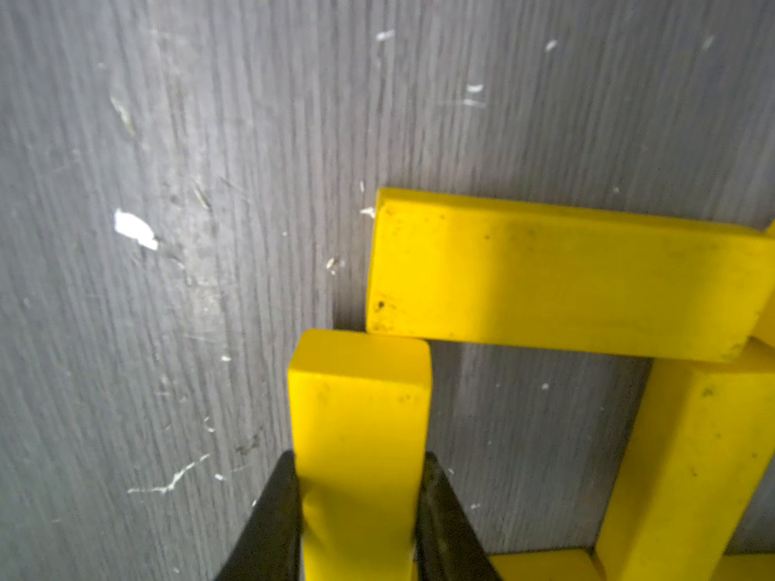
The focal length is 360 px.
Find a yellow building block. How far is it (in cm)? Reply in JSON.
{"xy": [485, 272], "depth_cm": 7.4}
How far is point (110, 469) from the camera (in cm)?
11.1
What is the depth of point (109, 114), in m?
0.077
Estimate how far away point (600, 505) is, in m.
0.119
